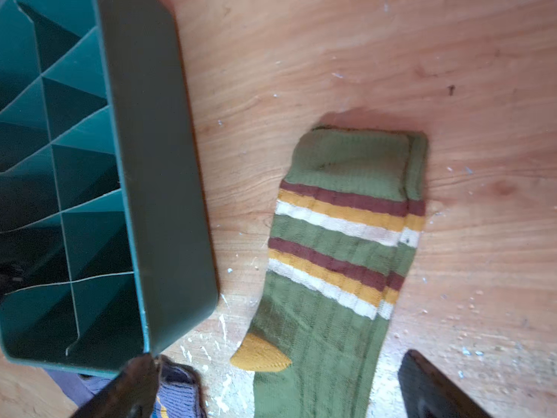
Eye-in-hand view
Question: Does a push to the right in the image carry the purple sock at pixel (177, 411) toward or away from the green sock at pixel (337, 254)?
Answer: Toward.

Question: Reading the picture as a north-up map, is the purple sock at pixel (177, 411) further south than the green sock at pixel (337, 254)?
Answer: Yes.

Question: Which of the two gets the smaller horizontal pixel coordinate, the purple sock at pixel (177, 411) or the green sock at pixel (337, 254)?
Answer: The purple sock.

